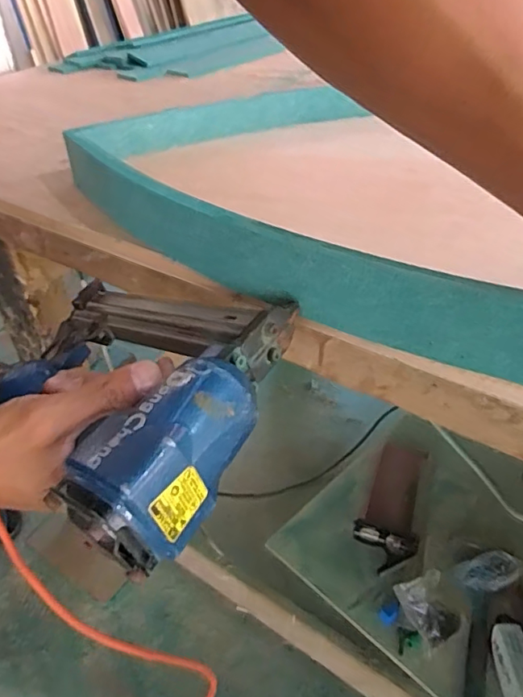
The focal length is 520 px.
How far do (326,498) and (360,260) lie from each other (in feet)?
2.492

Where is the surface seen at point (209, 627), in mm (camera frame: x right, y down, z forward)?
(-95, 510, 980)

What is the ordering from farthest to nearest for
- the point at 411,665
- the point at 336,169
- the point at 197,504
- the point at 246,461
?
the point at 246,461
the point at 411,665
the point at 336,169
the point at 197,504

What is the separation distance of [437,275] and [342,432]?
1048mm

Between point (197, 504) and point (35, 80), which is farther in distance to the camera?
point (35, 80)

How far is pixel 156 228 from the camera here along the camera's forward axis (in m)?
0.392

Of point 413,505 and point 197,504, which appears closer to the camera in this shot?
point 197,504

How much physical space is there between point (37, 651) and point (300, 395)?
80.0 centimetres

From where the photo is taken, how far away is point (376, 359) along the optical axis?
1.379 ft

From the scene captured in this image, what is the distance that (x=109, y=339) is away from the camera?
0.398 m

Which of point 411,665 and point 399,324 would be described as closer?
point 399,324

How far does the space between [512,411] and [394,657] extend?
0.533 m

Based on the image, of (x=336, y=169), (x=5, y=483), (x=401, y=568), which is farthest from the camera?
(x=401, y=568)

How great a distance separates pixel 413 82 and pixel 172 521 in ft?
0.672

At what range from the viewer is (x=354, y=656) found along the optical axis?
75.5 cm

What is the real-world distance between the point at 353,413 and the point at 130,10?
1.703 metres

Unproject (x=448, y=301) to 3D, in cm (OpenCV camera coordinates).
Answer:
(9.7, -2.5, 27.5)

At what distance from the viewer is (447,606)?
2.596ft

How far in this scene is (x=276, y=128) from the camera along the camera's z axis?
0.552m

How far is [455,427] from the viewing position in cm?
41.0

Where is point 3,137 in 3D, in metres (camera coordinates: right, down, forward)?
(-0.314, -0.257, 0.620)

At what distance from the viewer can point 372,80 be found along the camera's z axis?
19.9 centimetres

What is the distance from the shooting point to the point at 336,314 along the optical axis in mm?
316
